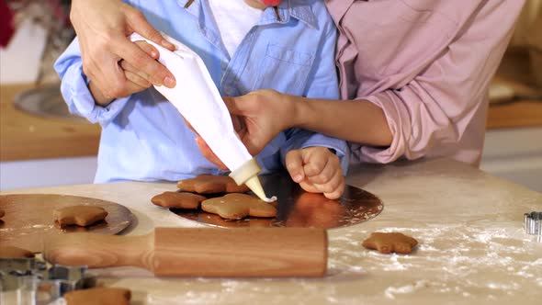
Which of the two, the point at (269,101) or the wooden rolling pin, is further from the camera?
The point at (269,101)

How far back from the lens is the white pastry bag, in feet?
5.1 feet

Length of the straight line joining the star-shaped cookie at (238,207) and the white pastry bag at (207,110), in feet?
0.4 feet

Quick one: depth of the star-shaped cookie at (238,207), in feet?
5.1 feet

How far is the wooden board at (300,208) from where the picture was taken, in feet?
5.3 feet

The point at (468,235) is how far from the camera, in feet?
5.0 feet

